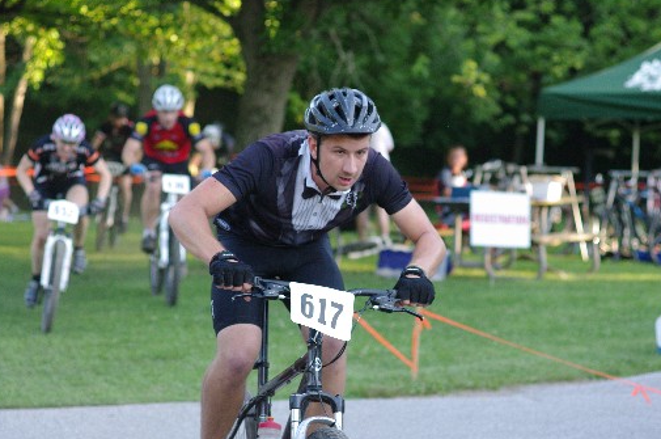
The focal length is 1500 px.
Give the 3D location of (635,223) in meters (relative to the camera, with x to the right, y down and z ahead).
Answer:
(4.60, 0.06, 22.57)

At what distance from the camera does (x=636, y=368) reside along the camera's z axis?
35.6 feet

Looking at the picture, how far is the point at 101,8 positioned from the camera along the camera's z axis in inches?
829

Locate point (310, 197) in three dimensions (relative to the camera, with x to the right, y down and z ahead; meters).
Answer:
(-0.07, -0.08, 5.50)

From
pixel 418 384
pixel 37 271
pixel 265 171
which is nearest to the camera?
pixel 265 171

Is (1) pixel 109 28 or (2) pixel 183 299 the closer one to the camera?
(2) pixel 183 299

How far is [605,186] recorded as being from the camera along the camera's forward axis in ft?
128

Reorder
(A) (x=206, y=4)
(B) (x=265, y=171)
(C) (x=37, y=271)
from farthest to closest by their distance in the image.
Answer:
(A) (x=206, y=4)
(C) (x=37, y=271)
(B) (x=265, y=171)

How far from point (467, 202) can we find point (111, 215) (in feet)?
18.5

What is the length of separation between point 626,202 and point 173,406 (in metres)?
14.3

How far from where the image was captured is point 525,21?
40.0 meters

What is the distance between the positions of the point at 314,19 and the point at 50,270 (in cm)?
786

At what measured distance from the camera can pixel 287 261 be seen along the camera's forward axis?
5.79 meters

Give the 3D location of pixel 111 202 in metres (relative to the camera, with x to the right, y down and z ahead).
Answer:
(-3.00, -0.23, 20.54)

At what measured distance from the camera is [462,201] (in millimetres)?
18108

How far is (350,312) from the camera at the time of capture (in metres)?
4.91

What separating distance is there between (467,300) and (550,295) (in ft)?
4.07

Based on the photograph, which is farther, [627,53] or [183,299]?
[627,53]

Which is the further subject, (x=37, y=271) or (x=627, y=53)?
(x=627, y=53)

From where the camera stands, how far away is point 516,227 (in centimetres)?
1718

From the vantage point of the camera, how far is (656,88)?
20497 millimetres

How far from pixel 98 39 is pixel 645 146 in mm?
22732

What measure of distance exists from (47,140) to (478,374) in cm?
516
